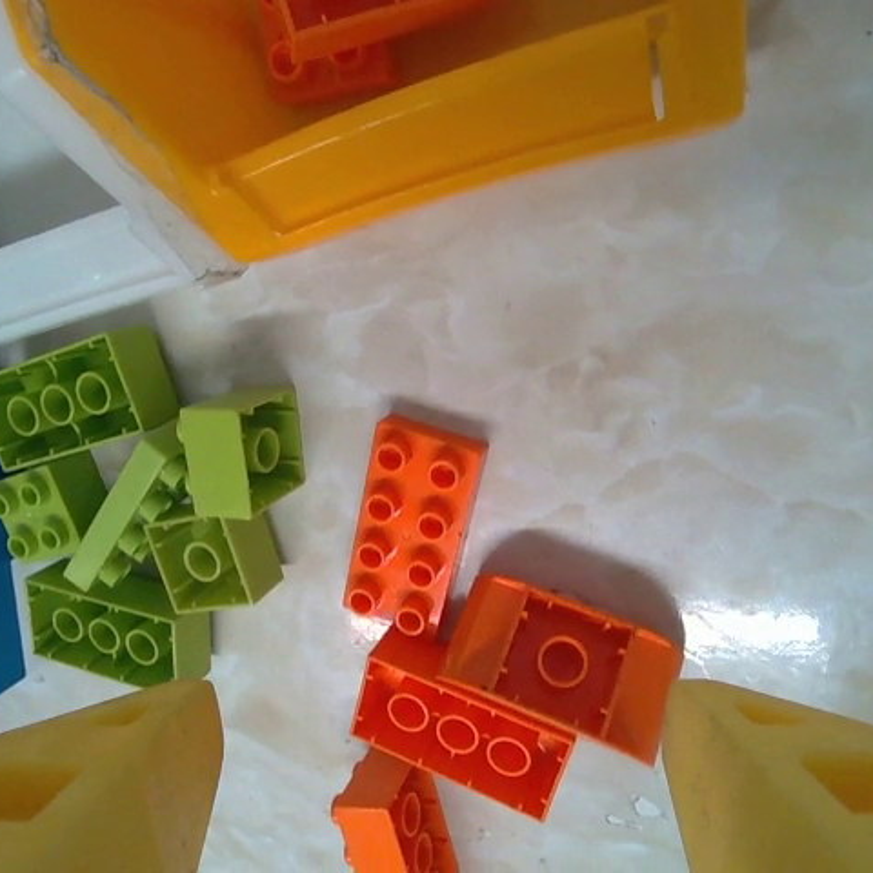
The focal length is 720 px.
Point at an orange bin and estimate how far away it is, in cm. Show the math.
Location: (457, 128)
Edge pixels: (99, 130), (697, 130)
Size in pixels = 697 - 99 = 598 px
Actual size ≈ 11.8 cm
Distance = focal length * actual size / size in pixels = 720 * 11.8 / 598 = 14.2 cm
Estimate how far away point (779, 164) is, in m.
0.16
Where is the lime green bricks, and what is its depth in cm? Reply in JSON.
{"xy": [130, 482], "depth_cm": 21.0}
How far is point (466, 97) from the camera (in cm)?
13.9
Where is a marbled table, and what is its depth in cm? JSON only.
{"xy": [839, 364], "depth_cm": 17.0}
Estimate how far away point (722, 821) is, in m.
0.08
